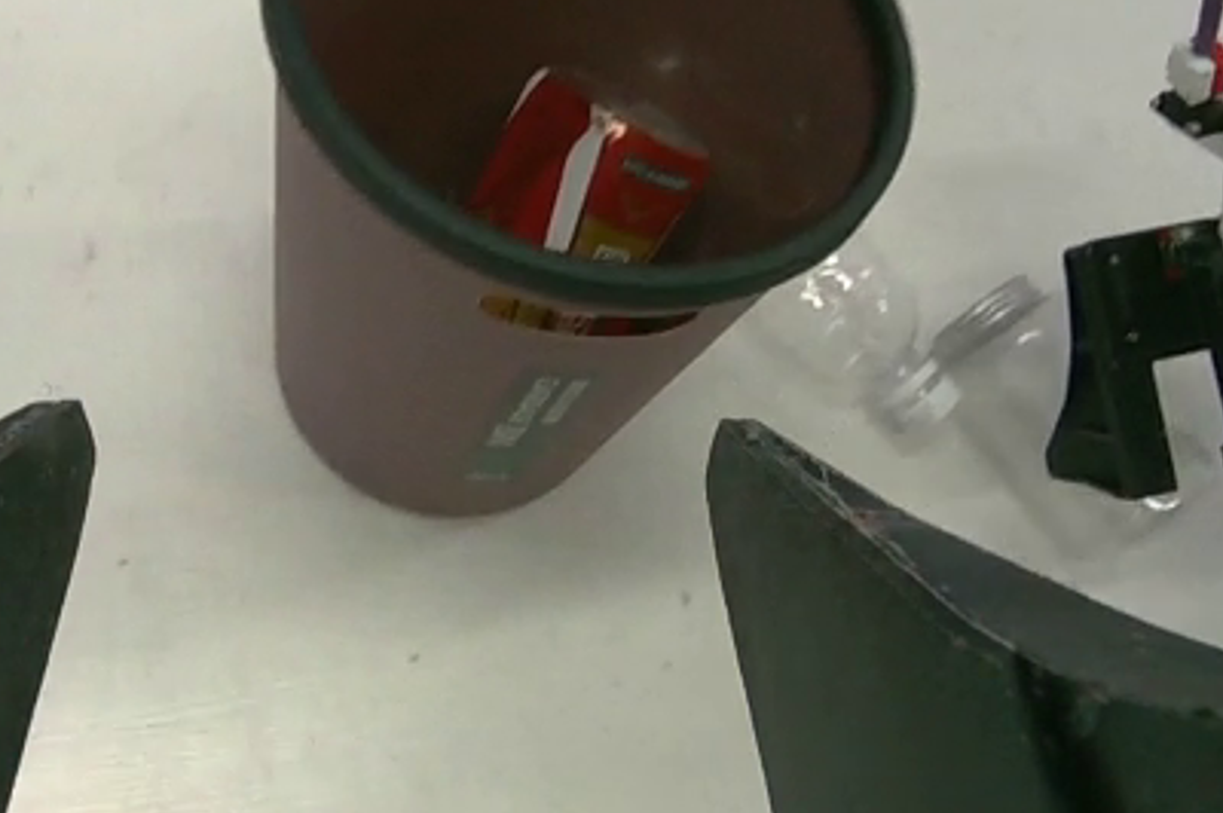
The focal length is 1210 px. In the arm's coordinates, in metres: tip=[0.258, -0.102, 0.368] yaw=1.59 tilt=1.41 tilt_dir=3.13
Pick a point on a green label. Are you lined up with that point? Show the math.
Green label: pixel (539, 401)
Spot straight below the gripper: (252, 804)
Gap right in the picture ≈ 0.075 m
Gap up in the picture ≈ 0.106 m
Picture right, in the arm's axes = (cos(yaw), sin(yaw)) = (cos(1.59), sin(1.59)) = (-0.019, 1.000)
Picture up, in the arm's axes = (-sin(yaw), cos(yaw)) = (-1.000, -0.019)
Move = gap right × picture right + gap up × picture up = 0.075 × (-0.019, 1.000) + 0.106 × (-1.000, -0.019) = (-0.107, 0.073) m
New position = tip + move = (0.258, -0.102) + (-0.107, 0.073) = (0.151, -0.029) m
Length of the move = √((-0.107)² + 0.073²) = 0.130 m
Lined up (within 0.02 m)? 0.130 ≥ 0.02, so no
